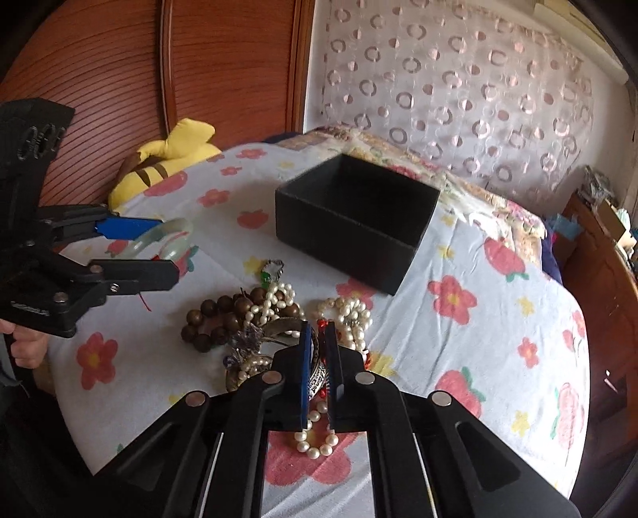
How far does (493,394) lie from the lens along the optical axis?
144mm

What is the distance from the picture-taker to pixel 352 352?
0.316ft

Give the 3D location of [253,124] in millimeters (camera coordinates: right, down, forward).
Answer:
(-302, -676, 978)

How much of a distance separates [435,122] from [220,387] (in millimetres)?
2084

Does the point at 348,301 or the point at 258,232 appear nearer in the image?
the point at 348,301

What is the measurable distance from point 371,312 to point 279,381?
0.439ft

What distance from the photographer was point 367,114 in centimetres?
175.8

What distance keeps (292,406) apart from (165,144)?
28.32 inches

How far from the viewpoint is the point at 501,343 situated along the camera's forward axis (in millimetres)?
178

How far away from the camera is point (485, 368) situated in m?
0.162

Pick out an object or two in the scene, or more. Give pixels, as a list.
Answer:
- metal bangle [316, 377]

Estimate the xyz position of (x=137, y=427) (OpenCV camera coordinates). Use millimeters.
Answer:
(-126, 111, 109)

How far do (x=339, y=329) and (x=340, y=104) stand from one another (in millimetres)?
2219

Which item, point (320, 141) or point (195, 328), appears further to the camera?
point (320, 141)

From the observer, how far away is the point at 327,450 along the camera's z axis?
0.119 meters

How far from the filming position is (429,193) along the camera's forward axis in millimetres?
240

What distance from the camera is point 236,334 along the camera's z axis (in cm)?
15.4

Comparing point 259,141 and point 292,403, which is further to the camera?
point 259,141
